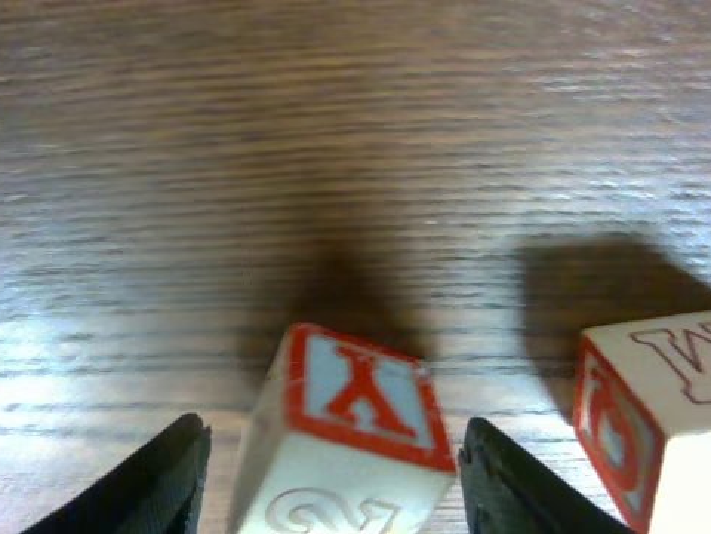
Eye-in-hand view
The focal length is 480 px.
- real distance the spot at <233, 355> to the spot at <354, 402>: 3.2 cm.
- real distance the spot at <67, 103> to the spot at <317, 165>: 4.3 cm.
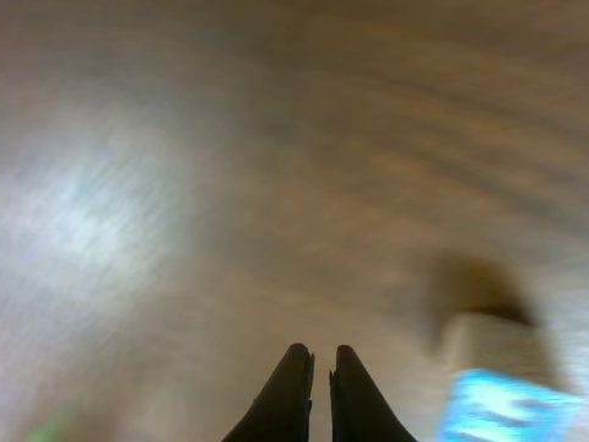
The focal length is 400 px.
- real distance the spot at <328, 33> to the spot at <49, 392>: 23.7 cm.
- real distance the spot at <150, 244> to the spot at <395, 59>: 11.8 cm.
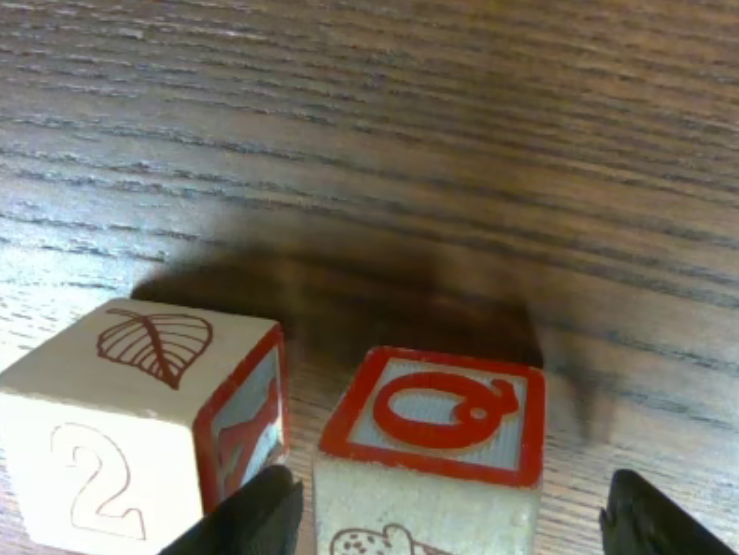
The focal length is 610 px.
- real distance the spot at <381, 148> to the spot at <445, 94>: 1.3 cm.
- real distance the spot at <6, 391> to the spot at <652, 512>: 8.9 cm.
